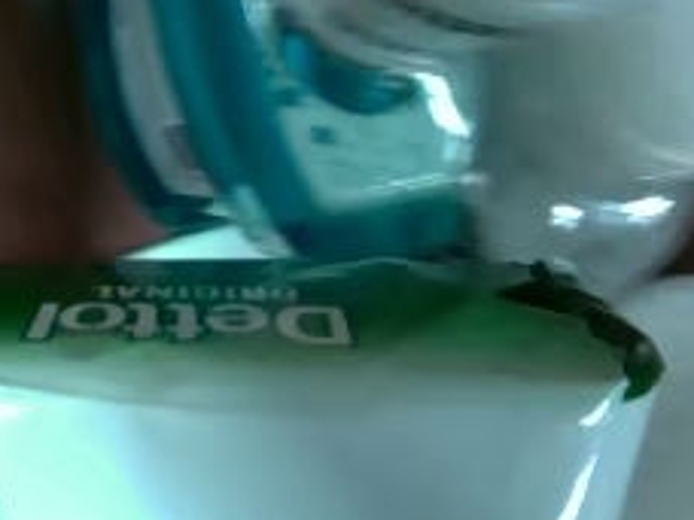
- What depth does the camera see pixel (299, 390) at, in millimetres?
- Approximately 60mm
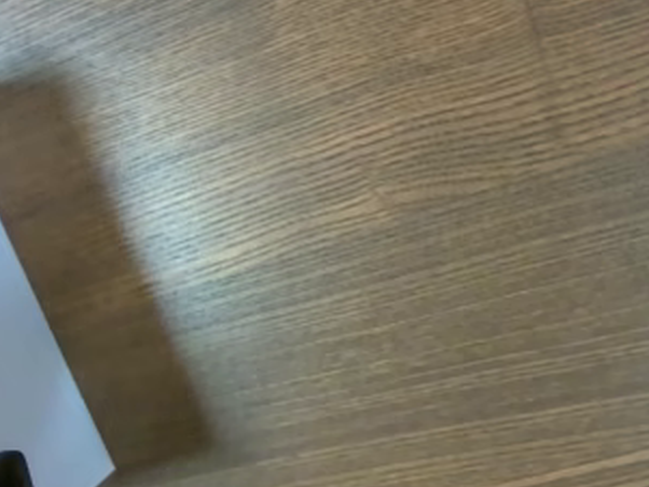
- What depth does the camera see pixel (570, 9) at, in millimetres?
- Approximately 249mm
